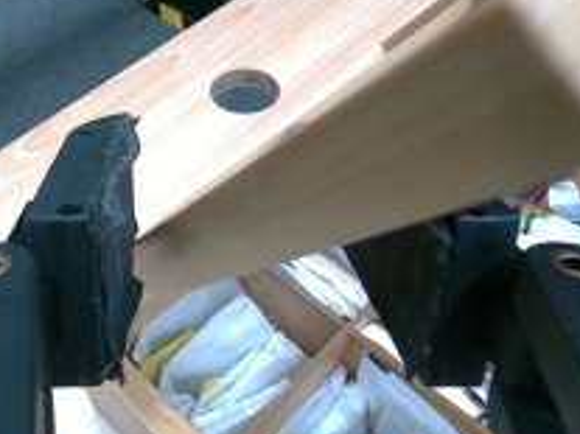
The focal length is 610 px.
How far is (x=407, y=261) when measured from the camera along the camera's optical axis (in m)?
0.094

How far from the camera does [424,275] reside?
0.293 feet

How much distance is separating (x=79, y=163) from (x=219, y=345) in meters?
0.179

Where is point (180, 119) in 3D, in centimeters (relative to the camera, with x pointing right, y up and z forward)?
(-7.6, 6.8, 41.1)

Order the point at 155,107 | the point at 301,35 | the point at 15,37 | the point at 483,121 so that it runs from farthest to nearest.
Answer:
the point at 15,37 > the point at 301,35 > the point at 155,107 > the point at 483,121

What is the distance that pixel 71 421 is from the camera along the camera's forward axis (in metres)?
0.280

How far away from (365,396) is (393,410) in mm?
14

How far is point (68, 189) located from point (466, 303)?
0.058 m

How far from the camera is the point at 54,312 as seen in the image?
0.079m

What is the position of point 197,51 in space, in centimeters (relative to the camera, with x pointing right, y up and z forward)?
(-7.2, 12.8, 45.9)

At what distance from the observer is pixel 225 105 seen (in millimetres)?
427

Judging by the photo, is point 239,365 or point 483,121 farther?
point 239,365

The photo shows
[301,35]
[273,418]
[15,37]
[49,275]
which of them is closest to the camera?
[49,275]

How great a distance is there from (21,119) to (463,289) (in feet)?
4.611

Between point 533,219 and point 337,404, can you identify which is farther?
point 533,219

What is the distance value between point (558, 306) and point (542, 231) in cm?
24.0

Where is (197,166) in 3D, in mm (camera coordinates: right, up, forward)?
(-60, 32, 385)

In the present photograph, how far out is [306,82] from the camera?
0.443 meters

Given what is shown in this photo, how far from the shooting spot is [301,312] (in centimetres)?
25.2

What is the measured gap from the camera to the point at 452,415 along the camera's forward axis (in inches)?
8.75

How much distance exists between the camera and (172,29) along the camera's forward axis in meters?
1.551

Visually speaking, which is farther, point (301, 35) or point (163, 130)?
point (301, 35)

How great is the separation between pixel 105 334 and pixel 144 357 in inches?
6.97
